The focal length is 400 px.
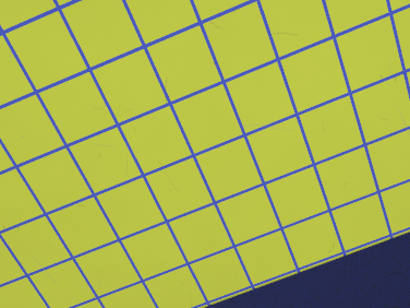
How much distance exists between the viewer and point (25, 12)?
177 millimetres

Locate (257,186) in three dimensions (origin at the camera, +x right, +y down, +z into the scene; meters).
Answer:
(0.026, 0.016, 0.191)

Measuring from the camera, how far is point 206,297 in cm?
20.8

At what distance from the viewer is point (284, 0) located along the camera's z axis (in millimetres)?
170

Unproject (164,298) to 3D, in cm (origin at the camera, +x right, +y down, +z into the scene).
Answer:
(-2.1, 7.7, 20.9)

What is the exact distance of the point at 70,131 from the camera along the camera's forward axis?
188 millimetres

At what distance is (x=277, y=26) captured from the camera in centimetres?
17.3

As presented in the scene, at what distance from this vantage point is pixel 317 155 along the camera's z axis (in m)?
0.186

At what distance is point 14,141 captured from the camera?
190 millimetres

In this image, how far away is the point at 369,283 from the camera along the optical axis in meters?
1.149

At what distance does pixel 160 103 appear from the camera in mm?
183
